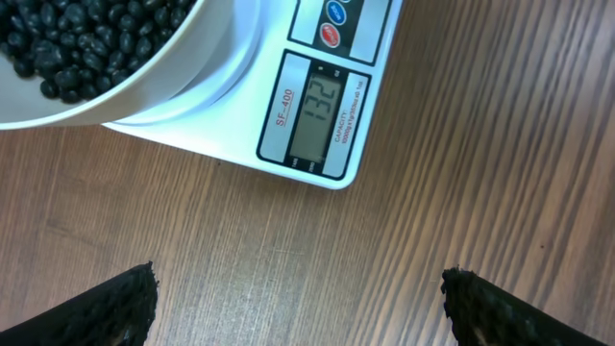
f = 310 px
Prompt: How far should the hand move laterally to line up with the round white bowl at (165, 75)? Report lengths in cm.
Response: left 5.2

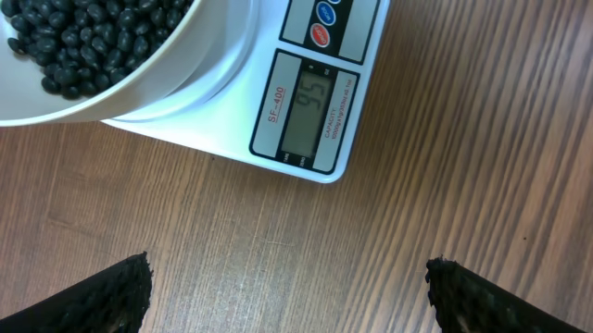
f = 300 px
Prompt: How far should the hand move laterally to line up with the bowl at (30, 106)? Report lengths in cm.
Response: left 13.1

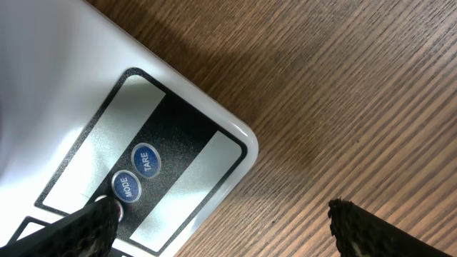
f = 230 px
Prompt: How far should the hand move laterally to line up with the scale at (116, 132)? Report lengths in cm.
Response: left 4.1

